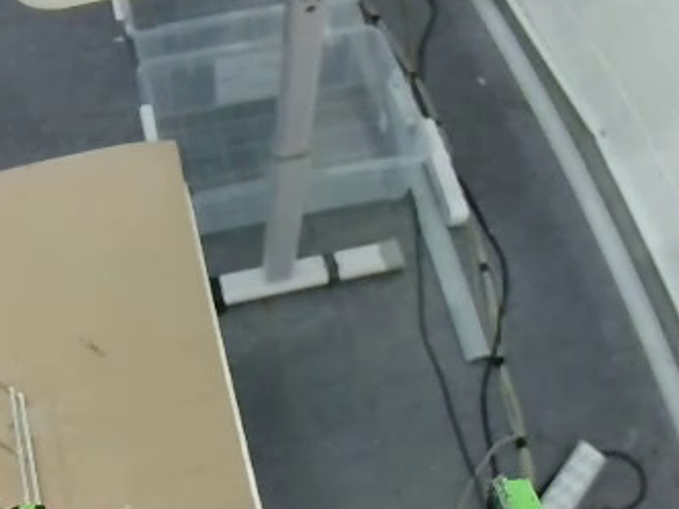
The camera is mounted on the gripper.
Operator: Determine the distance from pixel (228, 440) to pixel (262, 450). [m]
Robot: 1.04 metres
Operator: Could you figure out which of pixel (228, 440) and pixel (412, 176) is farther away?
Robot: pixel (412, 176)
Operator: Depth reading at pixel (534, 250)? [m]
Robot: 1.73 metres
Operator: Give the depth of pixel (422, 291) relative to the camera. [m]
Robot: 1.64 metres
Operator: How much further away from here is pixel (262, 450) than pixel (48, 303)? [m]
Robot: 0.97 metres
Operator: Give the depth of pixel (91, 340) relative to the camera. [m]
Robot: 0.44 metres
